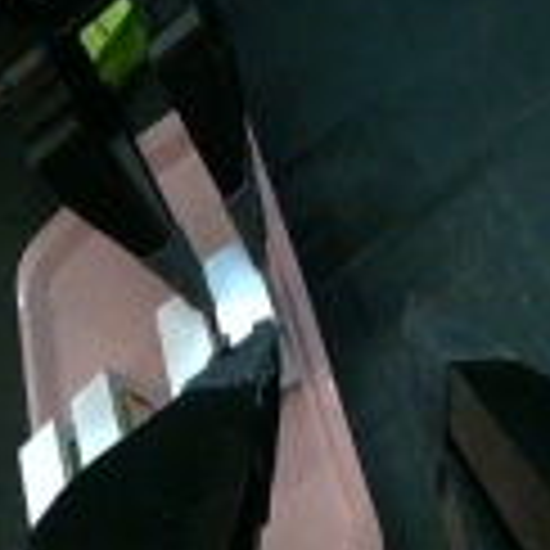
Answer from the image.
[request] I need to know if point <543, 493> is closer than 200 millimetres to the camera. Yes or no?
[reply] yes
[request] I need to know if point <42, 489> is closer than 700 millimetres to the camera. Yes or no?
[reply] yes
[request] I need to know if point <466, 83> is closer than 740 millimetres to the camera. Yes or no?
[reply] yes
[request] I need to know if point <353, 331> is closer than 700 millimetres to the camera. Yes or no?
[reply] yes
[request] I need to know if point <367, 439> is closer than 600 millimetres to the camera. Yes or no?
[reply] yes
